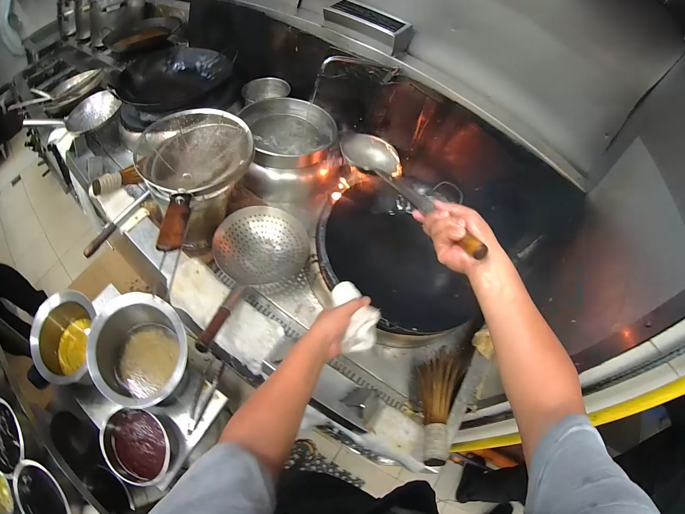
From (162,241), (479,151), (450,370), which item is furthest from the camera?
(479,151)

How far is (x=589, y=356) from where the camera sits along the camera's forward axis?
0.414 meters

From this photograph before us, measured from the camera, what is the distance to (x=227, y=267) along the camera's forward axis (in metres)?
0.733

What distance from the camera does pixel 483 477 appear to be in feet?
3.835

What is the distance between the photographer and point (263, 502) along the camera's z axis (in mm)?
233

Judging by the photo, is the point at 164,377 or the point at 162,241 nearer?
the point at 162,241

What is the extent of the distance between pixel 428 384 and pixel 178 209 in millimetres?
616

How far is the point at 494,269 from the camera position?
0.386m

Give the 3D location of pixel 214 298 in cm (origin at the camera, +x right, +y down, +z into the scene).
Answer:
(-28.0, 8.7, 65.8)

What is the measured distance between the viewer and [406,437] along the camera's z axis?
1.932ft

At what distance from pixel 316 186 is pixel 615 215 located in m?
0.841

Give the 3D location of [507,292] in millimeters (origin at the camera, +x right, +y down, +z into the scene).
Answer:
(209, 44, 370)

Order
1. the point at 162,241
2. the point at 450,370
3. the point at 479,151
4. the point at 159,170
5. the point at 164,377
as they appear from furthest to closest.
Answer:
the point at 479,151
the point at 164,377
the point at 450,370
the point at 159,170
the point at 162,241

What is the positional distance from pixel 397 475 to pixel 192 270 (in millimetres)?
1184

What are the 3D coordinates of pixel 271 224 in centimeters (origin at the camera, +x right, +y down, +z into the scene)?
(-18.8, -8.5, 83.2)

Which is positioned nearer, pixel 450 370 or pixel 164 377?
pixel 450 370

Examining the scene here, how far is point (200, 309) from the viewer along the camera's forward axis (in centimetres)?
64.4

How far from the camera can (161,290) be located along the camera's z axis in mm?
726

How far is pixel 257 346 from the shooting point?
62.8cm

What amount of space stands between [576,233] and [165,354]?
1.163 meters

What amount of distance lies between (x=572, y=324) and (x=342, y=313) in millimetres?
440

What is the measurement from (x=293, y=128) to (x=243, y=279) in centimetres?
50.3

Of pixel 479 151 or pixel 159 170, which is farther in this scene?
pixel 479 151
